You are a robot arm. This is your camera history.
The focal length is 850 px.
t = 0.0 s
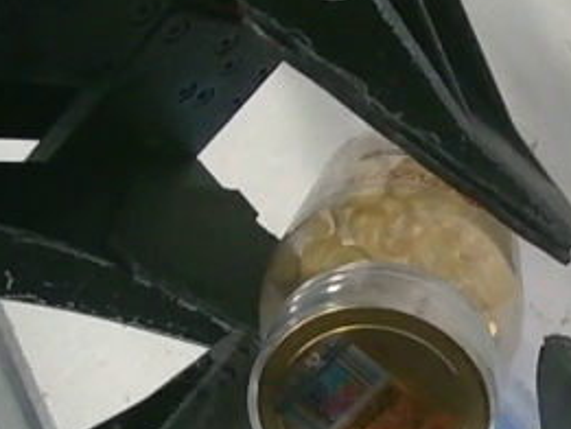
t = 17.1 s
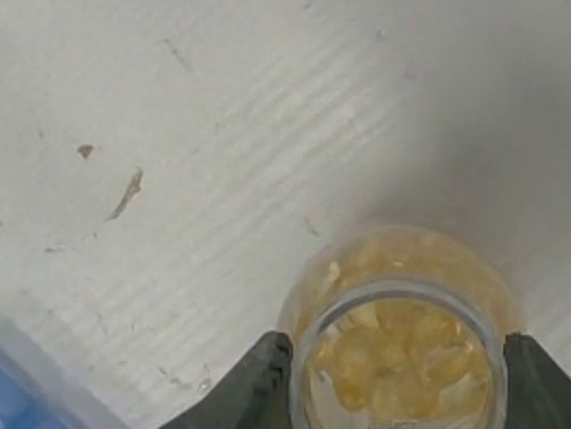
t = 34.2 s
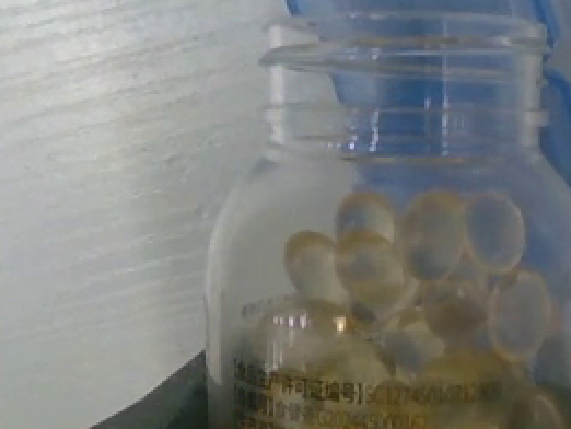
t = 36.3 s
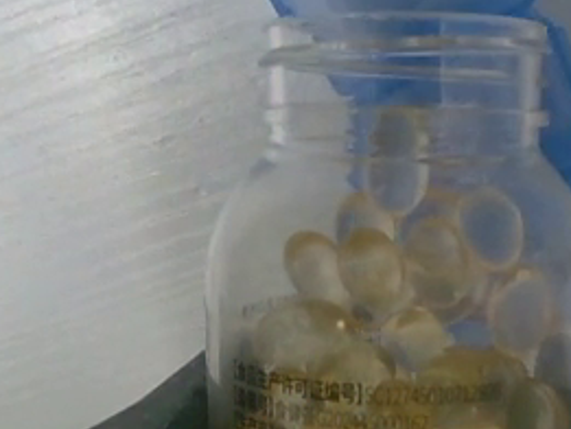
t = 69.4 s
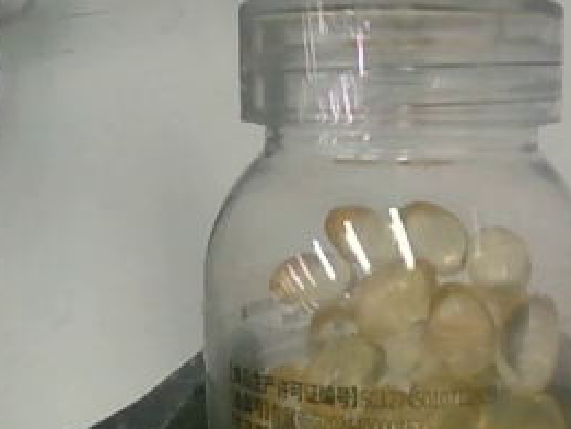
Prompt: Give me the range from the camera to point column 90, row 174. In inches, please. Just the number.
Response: 19.9

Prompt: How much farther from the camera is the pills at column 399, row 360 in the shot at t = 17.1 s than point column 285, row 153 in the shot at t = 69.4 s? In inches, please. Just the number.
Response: 1.8

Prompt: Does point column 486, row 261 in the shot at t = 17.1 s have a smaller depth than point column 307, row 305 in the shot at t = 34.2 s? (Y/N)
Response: N

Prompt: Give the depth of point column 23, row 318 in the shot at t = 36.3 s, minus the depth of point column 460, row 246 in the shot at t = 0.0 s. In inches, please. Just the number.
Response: 1.5

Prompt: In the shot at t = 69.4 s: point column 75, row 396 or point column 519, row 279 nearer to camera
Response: point column 519, row 279

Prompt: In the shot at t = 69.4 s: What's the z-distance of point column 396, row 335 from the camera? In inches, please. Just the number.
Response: 3.5

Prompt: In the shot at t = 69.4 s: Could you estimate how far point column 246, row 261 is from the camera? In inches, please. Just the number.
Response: 3.8

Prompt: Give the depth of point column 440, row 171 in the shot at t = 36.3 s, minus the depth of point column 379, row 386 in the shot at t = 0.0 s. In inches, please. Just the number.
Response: -1.3

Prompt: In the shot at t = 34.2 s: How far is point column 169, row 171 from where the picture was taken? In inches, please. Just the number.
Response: 6.8

